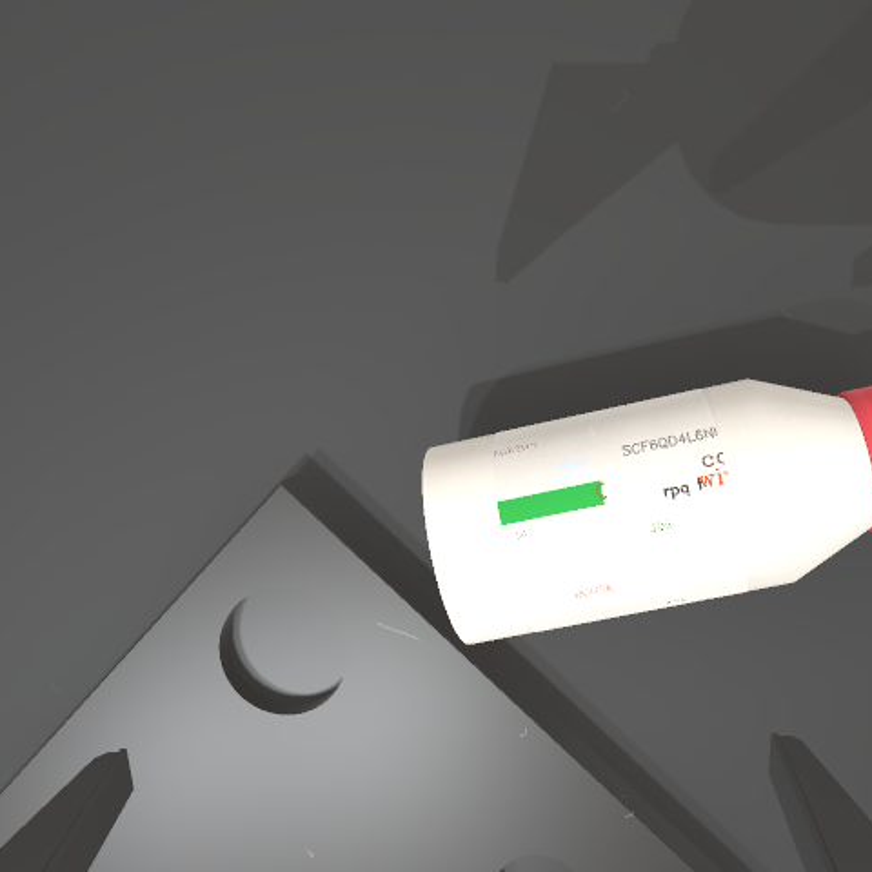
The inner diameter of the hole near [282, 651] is 32 millimeters.
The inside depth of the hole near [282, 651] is 6 millimeters.
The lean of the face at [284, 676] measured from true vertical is 90°.
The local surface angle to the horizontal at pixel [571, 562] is 10°.
